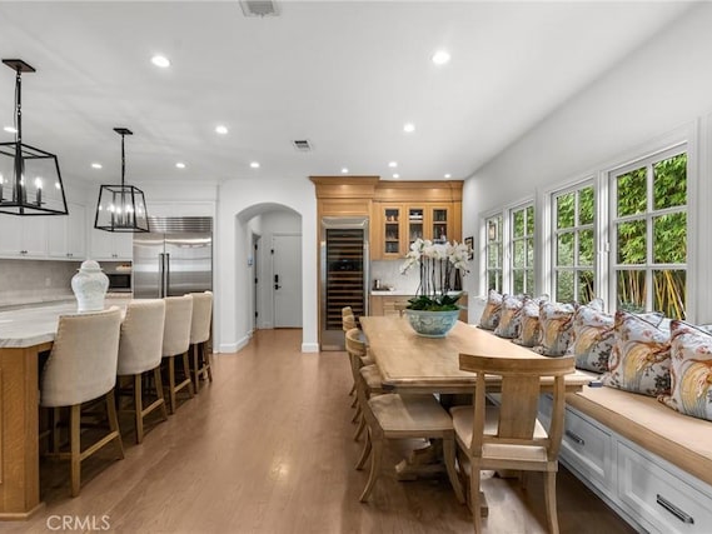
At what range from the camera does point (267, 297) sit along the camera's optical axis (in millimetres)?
8200

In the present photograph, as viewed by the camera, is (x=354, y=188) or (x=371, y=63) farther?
(x=354, y=188)

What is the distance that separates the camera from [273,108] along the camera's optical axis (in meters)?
3.29

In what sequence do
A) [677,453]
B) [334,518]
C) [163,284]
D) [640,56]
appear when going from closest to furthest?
[677,453] → [334,518] → [640,56] → [163,284]

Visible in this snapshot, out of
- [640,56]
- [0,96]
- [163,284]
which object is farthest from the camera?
[163,284]

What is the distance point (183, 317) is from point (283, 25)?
254 cm

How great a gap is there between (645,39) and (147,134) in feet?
13.8

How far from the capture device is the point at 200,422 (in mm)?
3149

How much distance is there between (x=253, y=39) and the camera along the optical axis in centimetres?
230

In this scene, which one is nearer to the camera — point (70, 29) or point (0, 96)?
point (70, 29)

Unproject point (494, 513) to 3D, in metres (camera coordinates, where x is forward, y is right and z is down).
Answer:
(2.02, 0.73, 1.30)

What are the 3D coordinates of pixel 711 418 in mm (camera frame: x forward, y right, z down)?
(1681, 1524, 651)

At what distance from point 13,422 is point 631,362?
10.8 feet

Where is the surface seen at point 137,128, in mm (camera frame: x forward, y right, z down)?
(3677, -2181, -1380)

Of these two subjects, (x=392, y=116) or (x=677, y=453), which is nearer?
(x=677, y=453)

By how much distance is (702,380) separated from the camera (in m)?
1.71

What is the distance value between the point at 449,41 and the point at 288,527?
2889 mm

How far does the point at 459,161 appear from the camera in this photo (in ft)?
16.7

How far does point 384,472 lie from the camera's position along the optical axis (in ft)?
7.88

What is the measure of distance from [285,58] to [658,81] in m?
2.33

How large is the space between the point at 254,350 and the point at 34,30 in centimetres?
468

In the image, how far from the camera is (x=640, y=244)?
269cm

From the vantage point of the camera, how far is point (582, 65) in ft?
8.76
